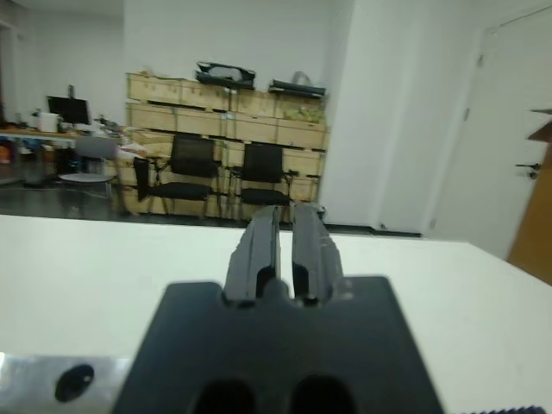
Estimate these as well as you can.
Is the distance from the camera to point (234, 101) greater than the distance to point (28, 165)? (yes/no)

no

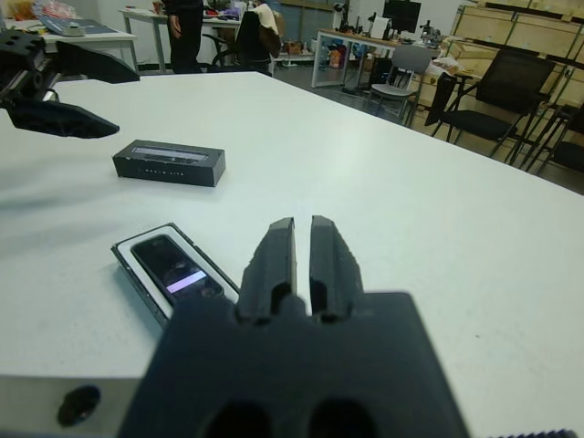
Is the distance from the camera to point (15, 310) greater than the distance to point (477, 21)? (yes/no)

no

